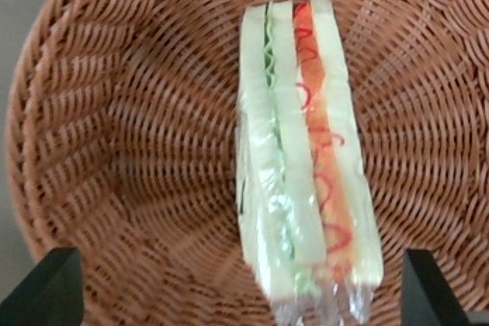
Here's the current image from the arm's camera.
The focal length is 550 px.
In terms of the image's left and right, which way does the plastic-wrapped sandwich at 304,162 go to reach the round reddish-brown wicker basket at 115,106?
Left
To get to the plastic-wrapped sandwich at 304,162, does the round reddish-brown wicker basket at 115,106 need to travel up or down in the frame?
Down
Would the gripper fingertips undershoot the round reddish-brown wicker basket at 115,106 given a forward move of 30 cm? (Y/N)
N
